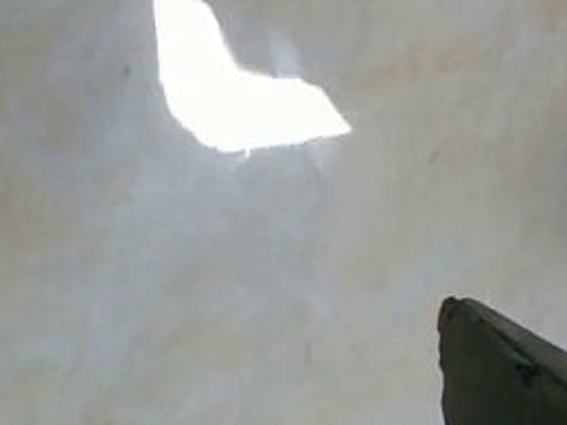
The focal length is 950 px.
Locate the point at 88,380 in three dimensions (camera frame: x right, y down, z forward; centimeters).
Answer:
(-4.8, 4.1, 22.7)

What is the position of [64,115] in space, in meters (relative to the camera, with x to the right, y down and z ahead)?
(-0.047, -0.021, 0.199)

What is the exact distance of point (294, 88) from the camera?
0.805 feet

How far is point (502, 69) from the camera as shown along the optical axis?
30.9 cm

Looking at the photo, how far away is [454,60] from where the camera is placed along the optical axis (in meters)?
0.289

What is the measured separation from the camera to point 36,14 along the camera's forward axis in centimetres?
18.7

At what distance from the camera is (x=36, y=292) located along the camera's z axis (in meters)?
0.208

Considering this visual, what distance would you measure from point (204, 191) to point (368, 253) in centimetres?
7.3

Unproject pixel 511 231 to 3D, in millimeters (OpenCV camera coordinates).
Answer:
(78, 6, 343)

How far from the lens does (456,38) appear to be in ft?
0.941

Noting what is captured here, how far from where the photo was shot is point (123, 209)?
0.717 ft

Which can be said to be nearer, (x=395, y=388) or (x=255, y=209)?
(x=255, y=209)

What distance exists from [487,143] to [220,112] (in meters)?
0.117

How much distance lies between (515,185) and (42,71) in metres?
0.194

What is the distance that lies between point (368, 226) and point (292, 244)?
31mm

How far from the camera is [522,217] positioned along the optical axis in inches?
13.60

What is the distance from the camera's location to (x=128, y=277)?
0.226 meters

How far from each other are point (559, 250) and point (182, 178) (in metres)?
0.193

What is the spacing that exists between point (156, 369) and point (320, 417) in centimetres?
7.6
